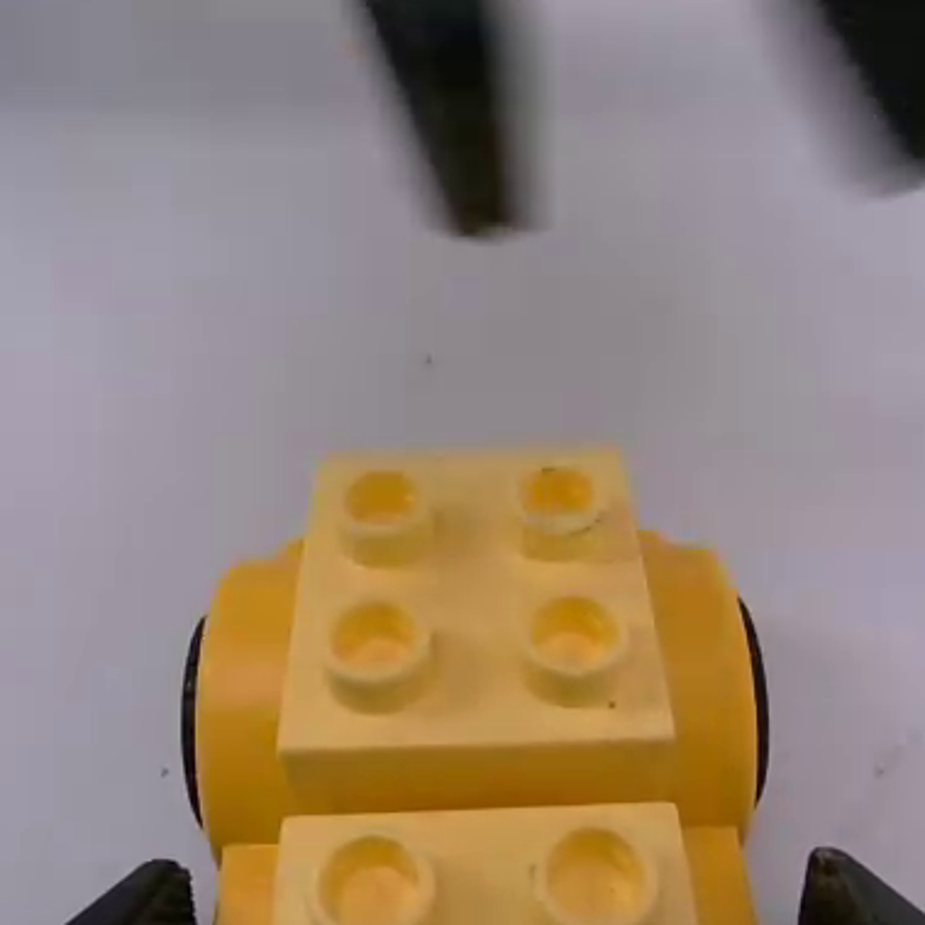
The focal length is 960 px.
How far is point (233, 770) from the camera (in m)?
0.08
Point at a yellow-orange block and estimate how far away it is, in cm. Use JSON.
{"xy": [474, 657], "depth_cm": 8.1}
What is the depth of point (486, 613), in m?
0.08
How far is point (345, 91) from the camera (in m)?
0.25
